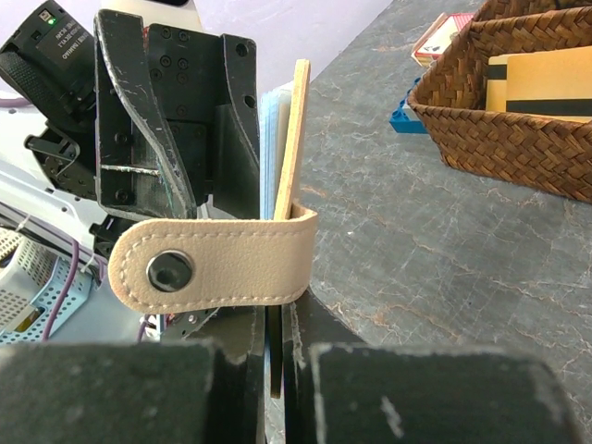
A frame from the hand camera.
Q1. From where this photo was taken, how far away is the spot at 392,292? (in m) No need to be exact. Answer in JSON.
A1. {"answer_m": 0.33}

Q2. Tell me how far into the scene the spot at 129,88 sits, measured from the camera. (in m) No need to be exact. Answer in JSON.
A2. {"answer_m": 0.19}

Q3. The spot at 164,266 is how far from the camera? (in m) No need to be exact. Answer in JSON.
A3. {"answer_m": 0.08}

Q4. So how far away from us is the spot at 553,339 in this picture? (in m) No need to be exact. Answer in JSON.
A4. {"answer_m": 0.24}

Q5. Of the spot at 556,175 and the spot at 445,236, which has the smaller depth? Answer in JSON.
A5. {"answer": "spot at 556,175"}

Q6. Depth estimate for the spot at 56,164, please. (in m) No need to be exact. Answer in JSON.
A6. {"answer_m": 0.32}

